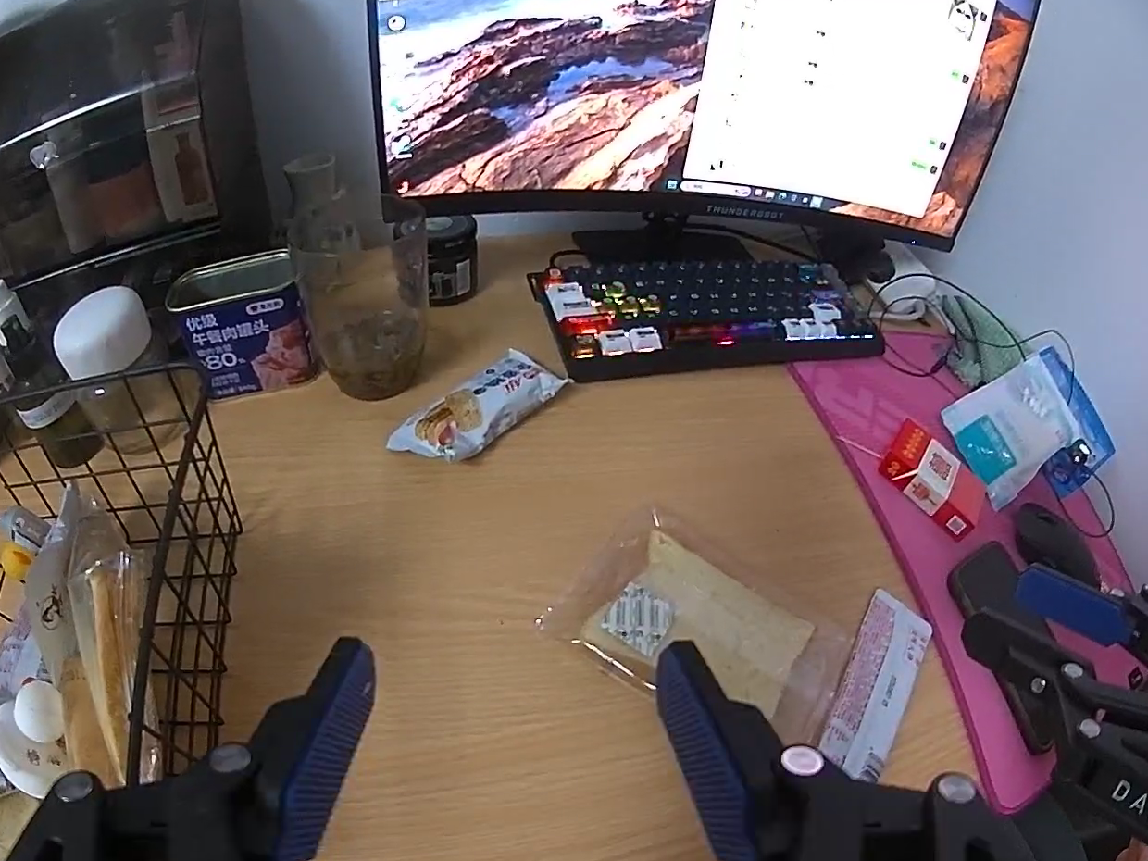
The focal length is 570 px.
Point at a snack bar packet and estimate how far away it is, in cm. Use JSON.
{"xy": [495, 399], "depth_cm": 34.9}
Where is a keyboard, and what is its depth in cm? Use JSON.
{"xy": [649, 316], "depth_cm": 41.3}
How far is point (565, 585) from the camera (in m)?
0.30
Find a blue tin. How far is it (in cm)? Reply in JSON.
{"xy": [238, 311], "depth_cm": 32.7}
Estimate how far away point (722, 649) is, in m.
0.26
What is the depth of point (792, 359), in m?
0.42
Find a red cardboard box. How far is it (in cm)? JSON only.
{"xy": [917, 462], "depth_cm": 33.4}
